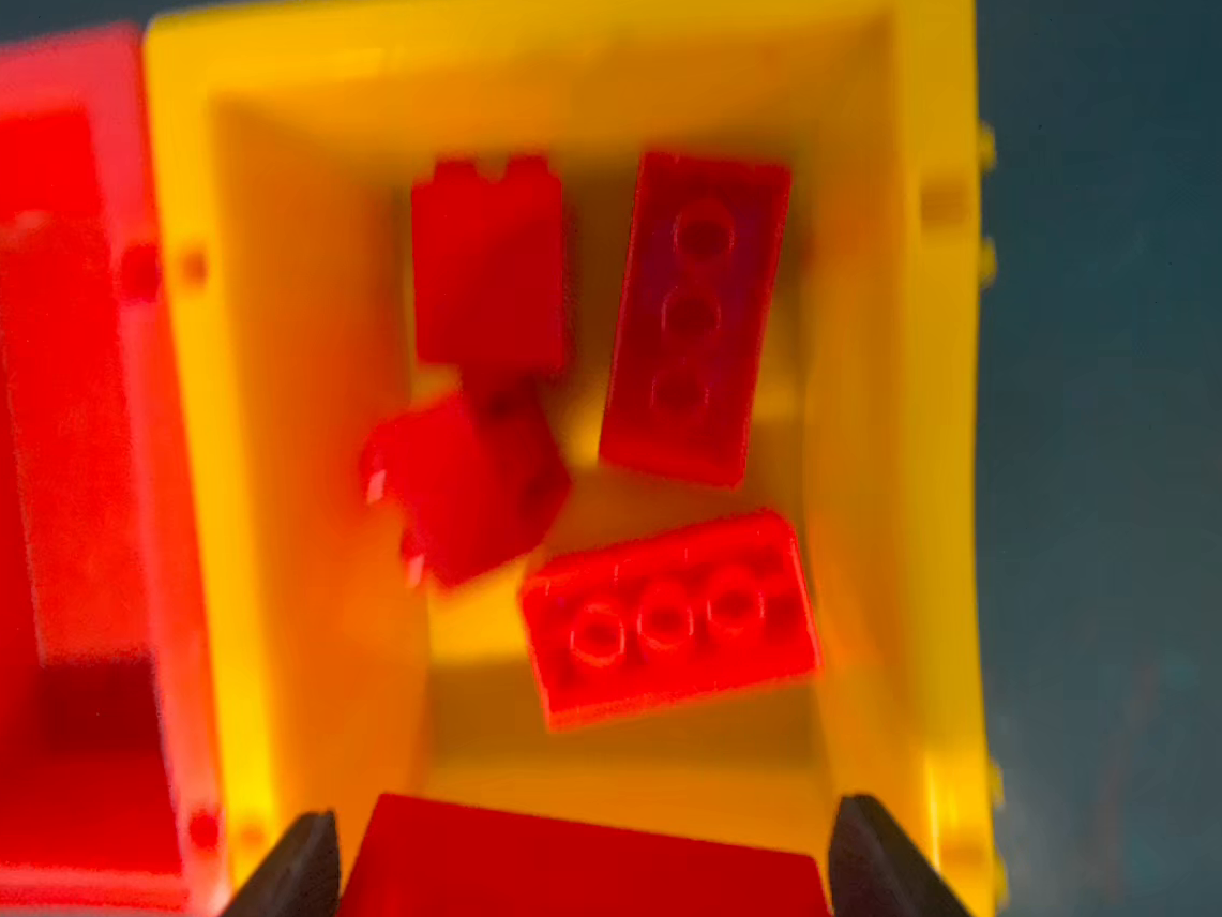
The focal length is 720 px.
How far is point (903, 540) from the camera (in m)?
0.107
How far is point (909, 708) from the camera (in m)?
0.110
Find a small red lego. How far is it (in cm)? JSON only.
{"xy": [459, 461], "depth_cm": 13.7}
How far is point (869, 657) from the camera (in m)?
0.128
